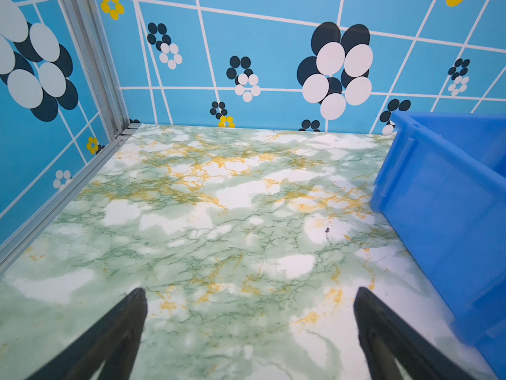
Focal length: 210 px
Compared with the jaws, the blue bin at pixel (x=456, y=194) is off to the right.
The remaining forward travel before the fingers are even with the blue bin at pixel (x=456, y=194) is 0.086 m.
